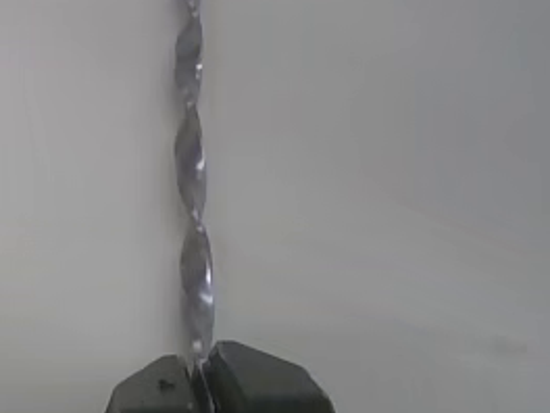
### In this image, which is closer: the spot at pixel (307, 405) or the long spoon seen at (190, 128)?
The spot at pixel (307, 405).

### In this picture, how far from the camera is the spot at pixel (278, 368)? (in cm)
About 9.2 centimeters.

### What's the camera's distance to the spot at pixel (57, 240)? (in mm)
About 112 millimeters.

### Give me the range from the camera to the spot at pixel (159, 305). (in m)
About 0.105 meters.

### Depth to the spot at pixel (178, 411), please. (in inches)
About 3.0 inches.

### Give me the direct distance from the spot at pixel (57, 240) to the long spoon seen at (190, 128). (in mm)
About 26 millimeters.

